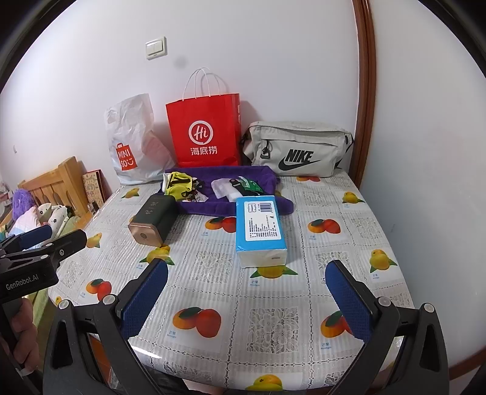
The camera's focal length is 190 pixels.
1. Tell me how wide the blue box seen at (x=260, y=243) is. In centimetres, please.
8.6 cm.
2. Is the blue box seen at (x=260, y=243) nearer the camera than the grey Nike bag seen at (x=292, y=148), or is it the reverse?
The blue box.
3. Straight-line distance, the blue box seen at (x=260, y=243) to the grey Nike bag seen at (x=292, y=148) (centimetres)?
37.3 cm.
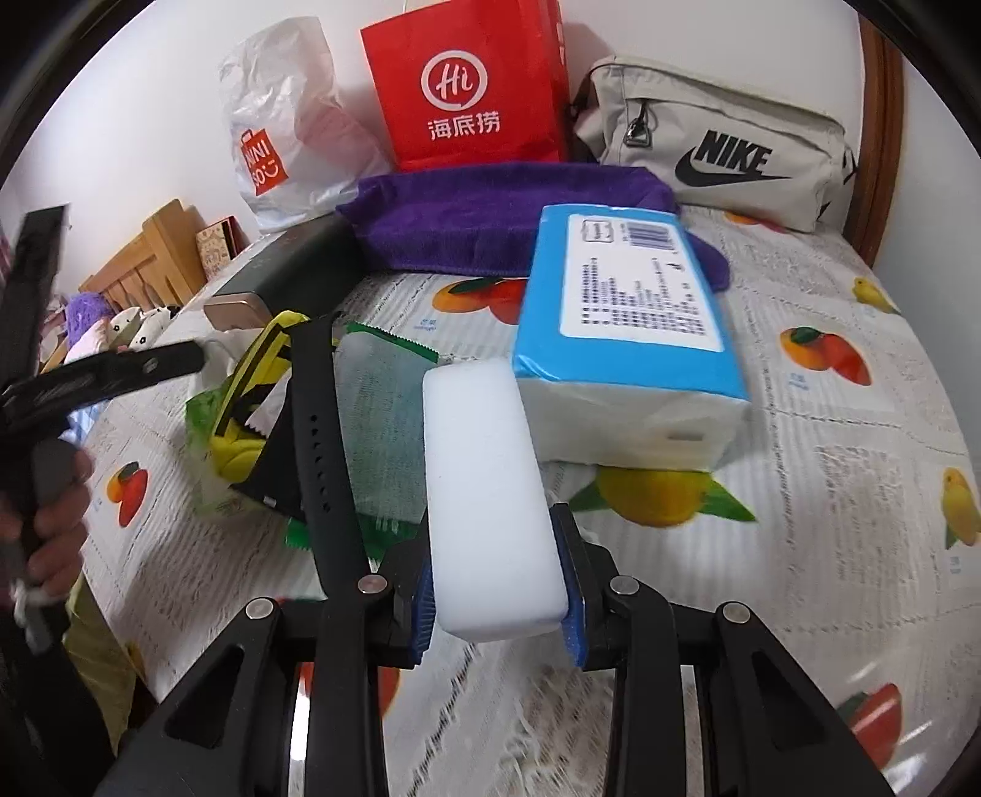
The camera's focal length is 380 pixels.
4. Tell me how wide the white sponge block seen at (x=498, y=585) is. In centimetres, please.
3.0 cm.
5. Is the white sponge block seen at (x=498, y=585) nearer the camera than the purple towel seen at (x=441, y=206), or is it the reverse?
The white sponge block.
6. Straight-line distance, the purple towel seen at (x=441, y=206) to the white sponge block seen at (x=498, y=585) (centimetres)?
42.2 cm.
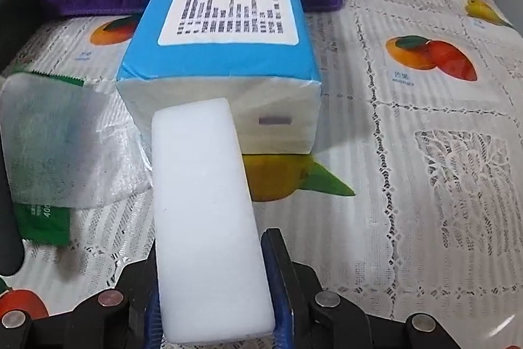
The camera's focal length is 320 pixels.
7. Is the blue tissue pack seen at (x=222, y=25) nearer the camera than the white sponge block seen at (x=210, y=268), or is it the reverse?
The white sponge block.
8. Straight-line distance, the green packet seen at (x=41, y=223) to the blue tissue pack seen at (x=222, y=25) (centimetres)?
13.3 cm.
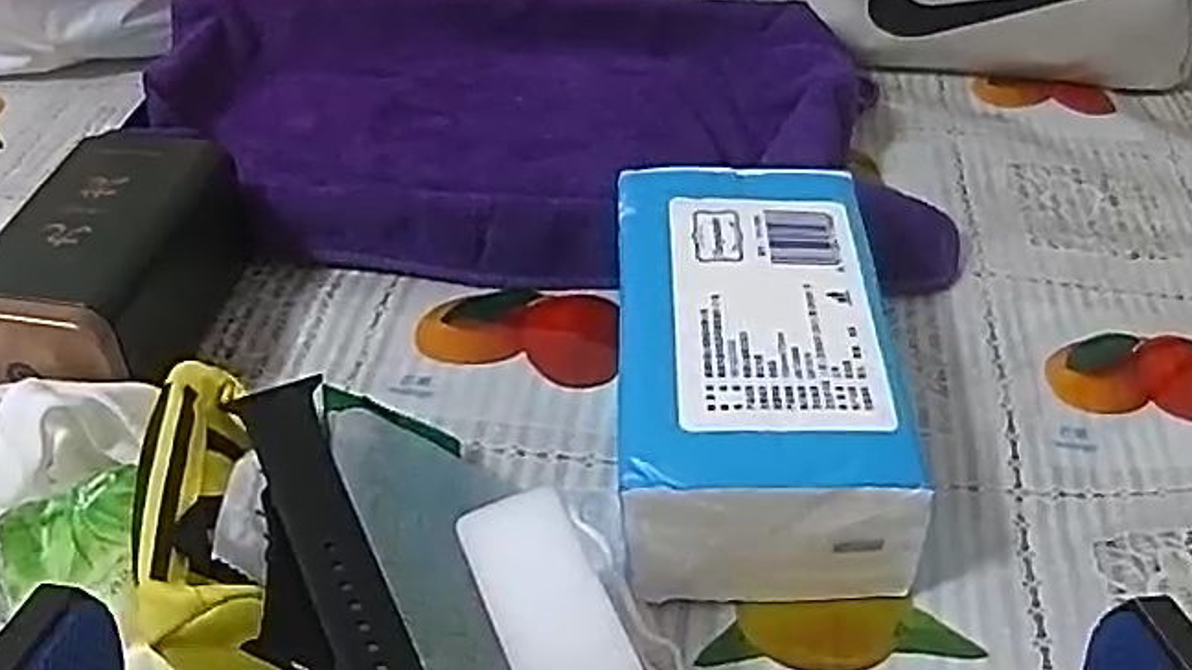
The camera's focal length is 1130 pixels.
9. Is the purple towel seen at (x=453, y=138) nearer the camera than the blue tissue pack seen at (x=769, y=429), or is it the reverse?
The blue tissue pack.
10. Straight-line distance, the purple towel seen at (x=453, y=138) to the blue tissue pack seen at (x=769, y=429) (centimetres)?
28.8 cm.
